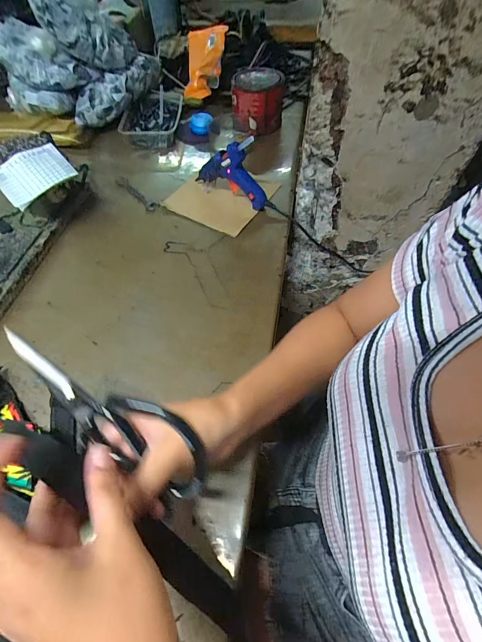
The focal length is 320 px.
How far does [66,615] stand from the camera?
127mm

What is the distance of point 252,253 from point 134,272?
18.6 cm

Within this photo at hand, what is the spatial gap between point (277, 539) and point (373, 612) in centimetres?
27.9

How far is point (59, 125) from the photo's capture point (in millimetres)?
731

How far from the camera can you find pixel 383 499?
0.674ft

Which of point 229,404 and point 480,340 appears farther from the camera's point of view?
point 229,404

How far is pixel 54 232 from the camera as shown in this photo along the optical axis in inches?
21.03

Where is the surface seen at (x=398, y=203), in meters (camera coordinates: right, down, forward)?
(0.226, -0.167, 0.481)

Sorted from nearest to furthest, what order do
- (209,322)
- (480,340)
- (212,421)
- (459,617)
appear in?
(459,617)
(480,340)
(212,421)
(209,322)

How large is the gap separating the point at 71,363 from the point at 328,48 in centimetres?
45.9

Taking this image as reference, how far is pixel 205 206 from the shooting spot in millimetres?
581

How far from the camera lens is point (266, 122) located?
0.707 meters

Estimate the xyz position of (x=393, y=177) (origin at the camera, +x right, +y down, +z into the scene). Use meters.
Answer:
(0.204, -0.192, 0.451)

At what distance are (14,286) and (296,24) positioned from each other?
1.247 meters

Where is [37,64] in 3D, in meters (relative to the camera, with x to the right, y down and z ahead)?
(-0.406, -0.508, 0.645)

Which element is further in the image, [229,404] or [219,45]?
[219,45]

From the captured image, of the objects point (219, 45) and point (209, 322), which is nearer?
point (209, 322)

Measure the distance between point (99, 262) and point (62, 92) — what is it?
0.456 m

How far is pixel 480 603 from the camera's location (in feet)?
0.475

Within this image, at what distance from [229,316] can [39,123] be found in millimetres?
680

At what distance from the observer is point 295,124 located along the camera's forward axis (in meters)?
0.747

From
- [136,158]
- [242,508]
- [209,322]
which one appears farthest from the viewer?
[136,158]

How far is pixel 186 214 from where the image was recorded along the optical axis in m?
0.567
